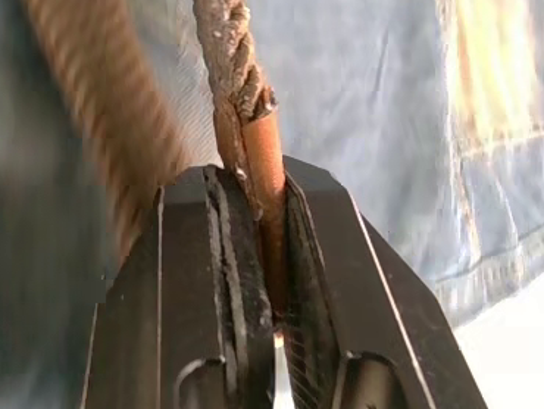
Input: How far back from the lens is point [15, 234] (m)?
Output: 0.113 m
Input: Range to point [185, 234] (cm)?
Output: 7.1 cm
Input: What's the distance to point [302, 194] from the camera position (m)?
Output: 0.076 m
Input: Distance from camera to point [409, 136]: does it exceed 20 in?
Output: no
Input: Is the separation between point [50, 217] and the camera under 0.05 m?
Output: no
